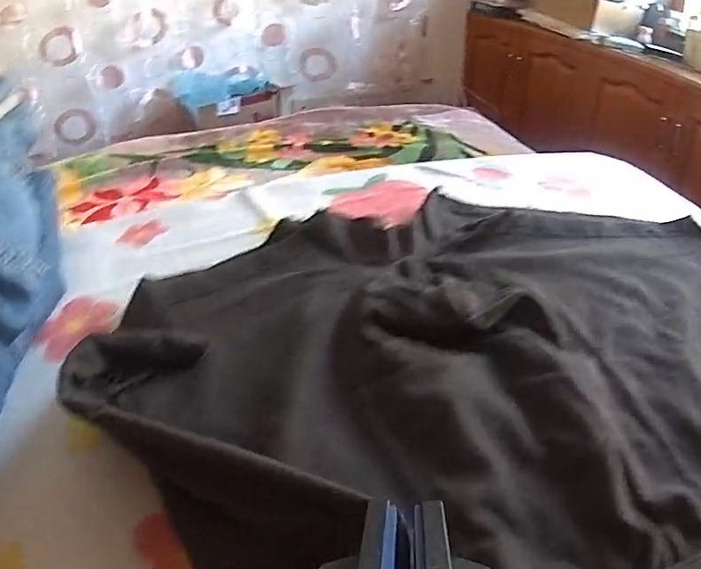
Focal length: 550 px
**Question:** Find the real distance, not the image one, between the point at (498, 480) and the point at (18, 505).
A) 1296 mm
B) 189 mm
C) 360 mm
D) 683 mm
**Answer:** B

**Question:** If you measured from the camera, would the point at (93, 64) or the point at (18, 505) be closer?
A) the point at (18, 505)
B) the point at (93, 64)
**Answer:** A

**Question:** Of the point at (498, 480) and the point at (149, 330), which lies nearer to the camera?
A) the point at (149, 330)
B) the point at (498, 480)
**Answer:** B

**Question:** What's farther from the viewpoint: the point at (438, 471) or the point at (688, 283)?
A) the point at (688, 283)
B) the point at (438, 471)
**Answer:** A

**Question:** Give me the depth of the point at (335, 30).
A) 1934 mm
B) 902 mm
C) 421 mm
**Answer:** A

